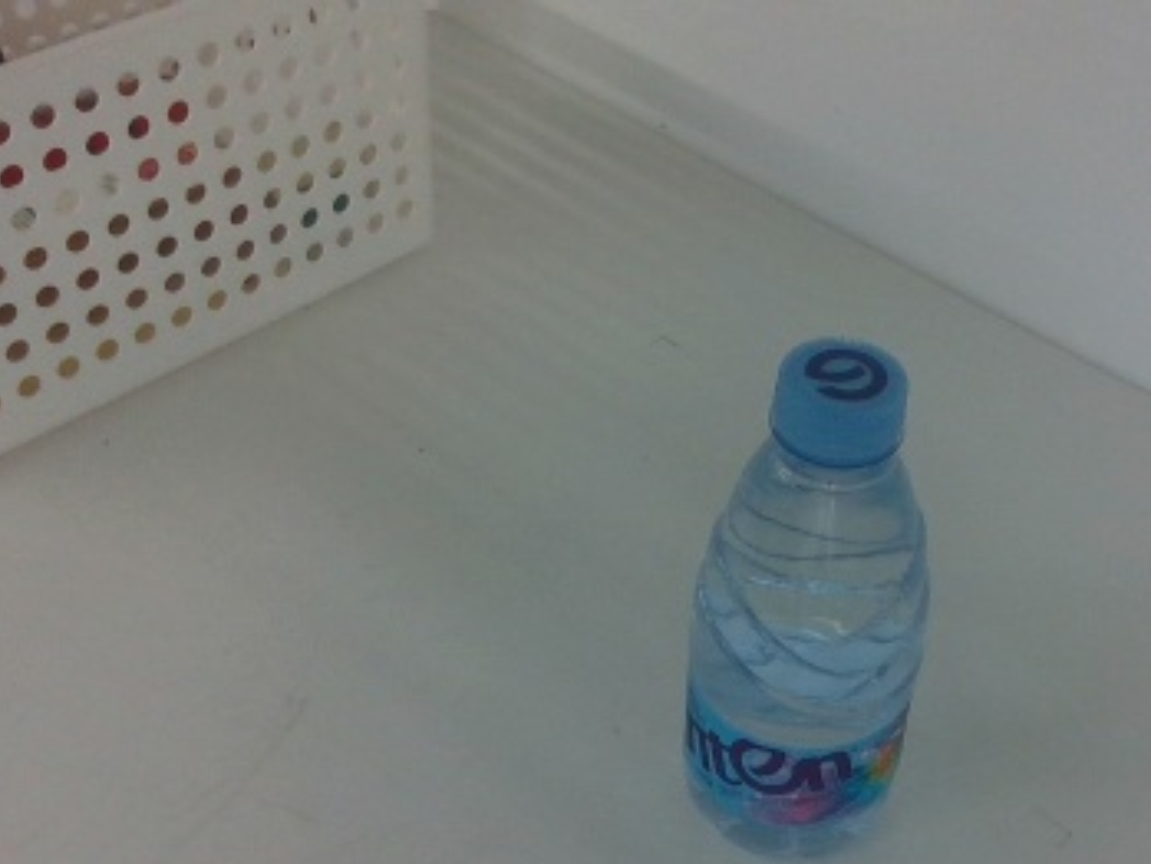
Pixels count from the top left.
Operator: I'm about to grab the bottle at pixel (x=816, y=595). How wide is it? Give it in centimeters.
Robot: 5.8 centimeters.
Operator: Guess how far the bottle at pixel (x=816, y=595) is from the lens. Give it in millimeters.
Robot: 361 millimeters.
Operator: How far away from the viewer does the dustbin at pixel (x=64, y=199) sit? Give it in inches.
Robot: 19.3 inches.
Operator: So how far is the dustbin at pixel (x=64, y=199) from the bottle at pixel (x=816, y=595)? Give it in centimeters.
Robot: 30.1 centimeters.
